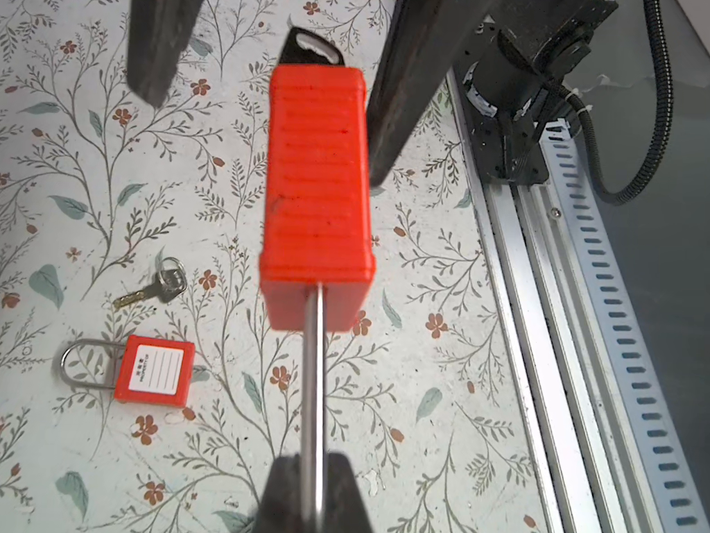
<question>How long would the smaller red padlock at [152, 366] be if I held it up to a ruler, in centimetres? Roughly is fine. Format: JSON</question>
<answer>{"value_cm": 9}</answer>
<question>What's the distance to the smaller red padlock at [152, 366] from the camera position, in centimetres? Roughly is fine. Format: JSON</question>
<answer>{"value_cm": 31}</answer>
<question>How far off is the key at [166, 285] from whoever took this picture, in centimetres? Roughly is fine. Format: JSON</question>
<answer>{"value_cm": 35}</answer>
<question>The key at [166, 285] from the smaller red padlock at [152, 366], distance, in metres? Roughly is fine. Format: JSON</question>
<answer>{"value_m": 0.06}</answer>
